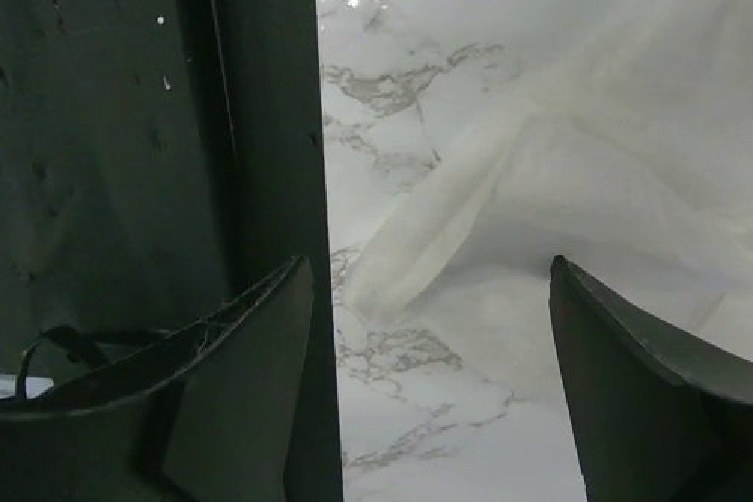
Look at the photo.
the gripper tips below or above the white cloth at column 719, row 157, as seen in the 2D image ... Below.
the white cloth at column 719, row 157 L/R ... Right.
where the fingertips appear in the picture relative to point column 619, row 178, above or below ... Below.
